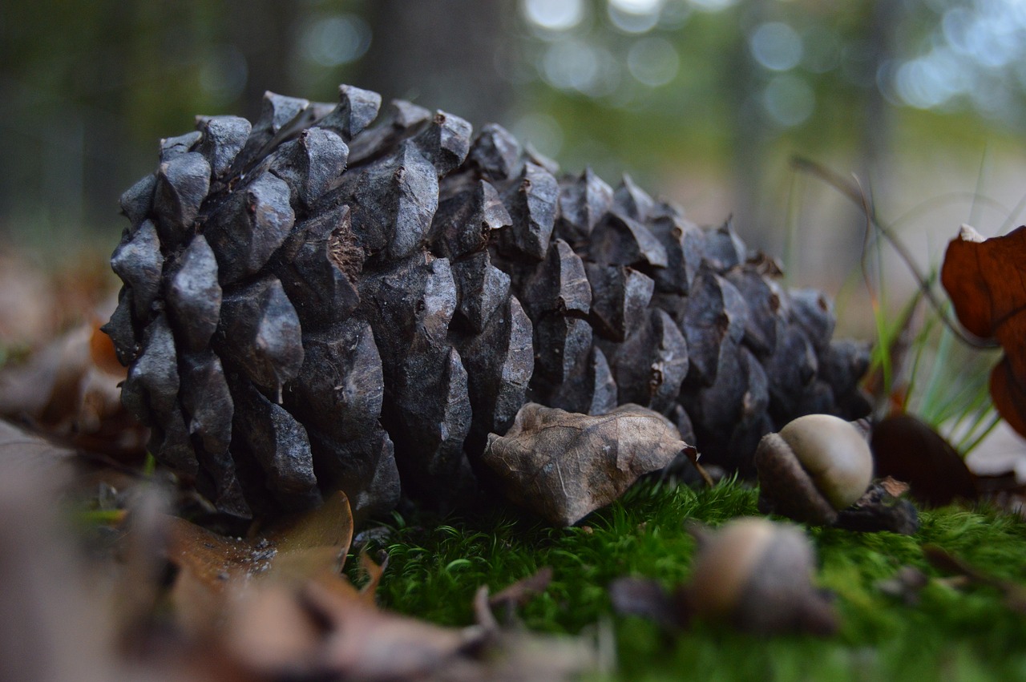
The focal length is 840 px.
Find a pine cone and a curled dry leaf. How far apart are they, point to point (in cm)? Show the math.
Pine cone: at (433, 307), depth ≈ 12.2 cm
Curled dry leaf: at (579, 457), depth ≈ 11.6 cm
Offset across the image ≈ 2.9 cm
Depth offset = 12.2 - 11.6 = 0.6 cm
Straight-line distance = √(offset across the image² + depth offset²) = √(2.9² + 0.6²) = 3.0 cm
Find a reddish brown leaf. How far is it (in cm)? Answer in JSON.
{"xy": [920, 461], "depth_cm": 14.2}
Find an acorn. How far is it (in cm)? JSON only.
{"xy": [759, 579], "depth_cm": 8.4}
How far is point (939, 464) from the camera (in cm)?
14.1
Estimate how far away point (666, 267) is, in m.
0.141
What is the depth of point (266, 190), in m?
0.119
